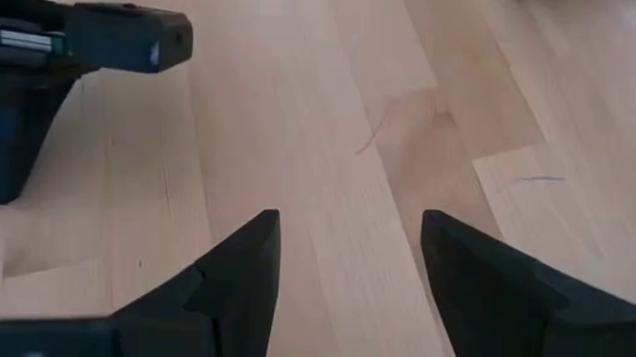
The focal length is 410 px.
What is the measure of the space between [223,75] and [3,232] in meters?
0.133

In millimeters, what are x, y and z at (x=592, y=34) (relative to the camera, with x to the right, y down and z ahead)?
(173, -91, 250)

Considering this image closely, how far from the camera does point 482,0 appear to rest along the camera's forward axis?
25.7cm

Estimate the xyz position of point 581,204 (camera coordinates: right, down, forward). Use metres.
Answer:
(0.135, 0.014, 0.208)

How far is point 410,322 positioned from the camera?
185mm

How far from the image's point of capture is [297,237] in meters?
0.198

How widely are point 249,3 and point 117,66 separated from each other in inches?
4.82

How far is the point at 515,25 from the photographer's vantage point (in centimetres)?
25.1

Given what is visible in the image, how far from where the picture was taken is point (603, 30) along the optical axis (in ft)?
0.822

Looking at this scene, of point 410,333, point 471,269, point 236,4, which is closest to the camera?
point 471,269

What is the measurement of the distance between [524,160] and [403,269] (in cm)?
9.0

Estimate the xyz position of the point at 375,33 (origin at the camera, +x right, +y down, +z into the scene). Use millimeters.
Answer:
(35, -89, 245)

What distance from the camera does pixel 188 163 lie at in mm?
210

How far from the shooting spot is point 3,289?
185 mm

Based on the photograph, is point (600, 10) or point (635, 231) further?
point (600, 10)

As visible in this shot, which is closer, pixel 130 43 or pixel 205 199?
pixel 130 43

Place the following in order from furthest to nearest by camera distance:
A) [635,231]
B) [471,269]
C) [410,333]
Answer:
[635,231] → [410,333] → [471,269]

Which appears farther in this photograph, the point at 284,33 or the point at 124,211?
the point at 284,33

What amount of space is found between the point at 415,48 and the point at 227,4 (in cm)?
11.9

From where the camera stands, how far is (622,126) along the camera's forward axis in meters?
0.226

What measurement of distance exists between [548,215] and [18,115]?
0.253m

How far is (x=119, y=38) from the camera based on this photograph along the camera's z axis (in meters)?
0.149

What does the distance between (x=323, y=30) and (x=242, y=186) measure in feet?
0.358
